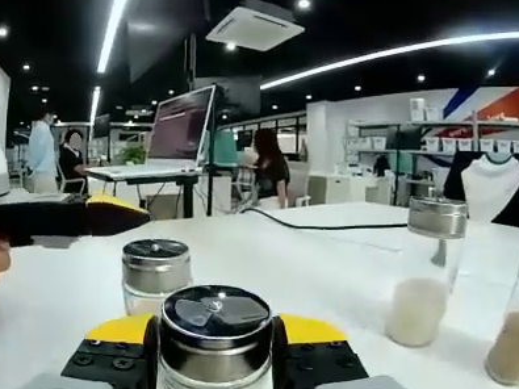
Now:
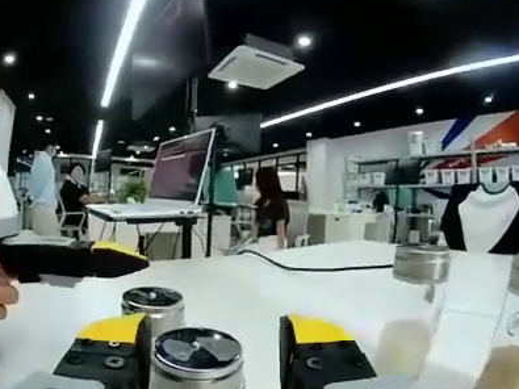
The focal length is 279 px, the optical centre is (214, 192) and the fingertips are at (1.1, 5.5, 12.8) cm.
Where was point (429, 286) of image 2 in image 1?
[440, 248]
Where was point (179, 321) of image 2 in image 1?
[186, 275]
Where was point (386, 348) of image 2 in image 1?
[400, 308]
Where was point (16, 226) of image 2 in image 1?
[5, 185]
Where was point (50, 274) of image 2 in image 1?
[43, 235]
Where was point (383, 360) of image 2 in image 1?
[396, 320]
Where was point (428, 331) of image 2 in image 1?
[444, 292]
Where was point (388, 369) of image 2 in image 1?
[401, 332]
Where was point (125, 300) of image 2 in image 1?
[126, 253]
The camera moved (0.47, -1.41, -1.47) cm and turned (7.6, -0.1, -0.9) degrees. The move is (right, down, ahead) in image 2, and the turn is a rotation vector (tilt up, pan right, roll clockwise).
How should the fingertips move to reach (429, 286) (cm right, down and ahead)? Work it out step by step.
Same point in image 1: (440, 248)
Lens distortion: too large to triangulate
Estimated depth ≈ 15.7 cm
Right of the camera ≈ 16.5 cm
Down from the camera ≈ 7.2 cm
From the fingertips = (right, down, depth) - fingertips = (16.5, 7.2, 15.7) - (1.1, 5.5, 12.8) = (15.4, 1.7, 2.9) cm
Between the fingers? no
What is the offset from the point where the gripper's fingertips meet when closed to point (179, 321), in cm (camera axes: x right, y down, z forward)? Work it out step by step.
Same point in image 1: (186, 275)
Lens distortion: too large to triangulate
Estimated depth ≈ 17.2 cm
Right of the camera ≈ -2.4 cm
Down from the camera ≈ 8.6 cm
From the fingertips = (right, down, depth) - fingertips = (-2.4, 8.6, 17.2) - (1.1, 5.5, 12.8) = (-3.5, 3.1, 4.4) cm
Between the fingers? no
